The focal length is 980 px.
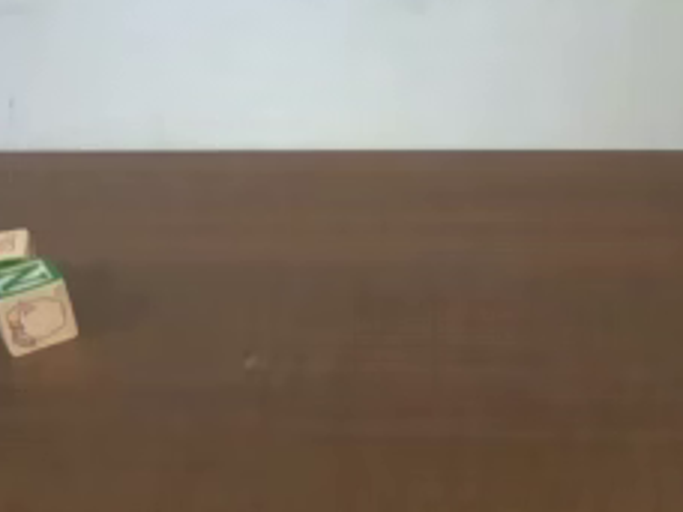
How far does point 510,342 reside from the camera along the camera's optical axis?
1.433 ft

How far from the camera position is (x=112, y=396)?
434mm

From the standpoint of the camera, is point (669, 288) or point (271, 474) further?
point (669, 288)

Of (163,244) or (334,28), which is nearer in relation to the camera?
(163,244)

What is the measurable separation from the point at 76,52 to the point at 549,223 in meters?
0.32

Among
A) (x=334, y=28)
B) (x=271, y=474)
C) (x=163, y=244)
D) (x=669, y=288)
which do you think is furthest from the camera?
(x=334, y=28)

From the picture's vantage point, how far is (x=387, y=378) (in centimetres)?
42.2

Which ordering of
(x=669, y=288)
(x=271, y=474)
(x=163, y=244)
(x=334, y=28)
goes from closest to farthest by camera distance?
1. (x=271, y=474)
2. (x=669, y=288)
3. (x=163, y=244)
4. (x=334, y=28)

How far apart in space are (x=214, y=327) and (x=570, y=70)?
0.892 ft

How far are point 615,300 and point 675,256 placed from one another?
0.05 meters

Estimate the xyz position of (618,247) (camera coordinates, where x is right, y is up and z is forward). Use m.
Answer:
(0.148, 0.005, 0.502)

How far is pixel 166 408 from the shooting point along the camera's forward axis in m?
0.42

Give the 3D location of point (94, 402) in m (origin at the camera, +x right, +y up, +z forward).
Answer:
(-0.101, -0.062, 0.431)

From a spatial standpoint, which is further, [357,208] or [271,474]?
[357,208]

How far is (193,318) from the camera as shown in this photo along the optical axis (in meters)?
0.48

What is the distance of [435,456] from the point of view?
0.37m

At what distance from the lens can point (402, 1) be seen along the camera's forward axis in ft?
1.93

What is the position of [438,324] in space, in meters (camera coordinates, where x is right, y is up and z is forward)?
(0.047, -0.032, 0.456)

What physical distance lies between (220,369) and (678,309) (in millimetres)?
213

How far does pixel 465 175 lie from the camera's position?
0.60 meters

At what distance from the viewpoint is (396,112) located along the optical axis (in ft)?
2.04

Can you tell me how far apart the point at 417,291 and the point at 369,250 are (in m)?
0.05

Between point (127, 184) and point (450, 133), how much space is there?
203 mm
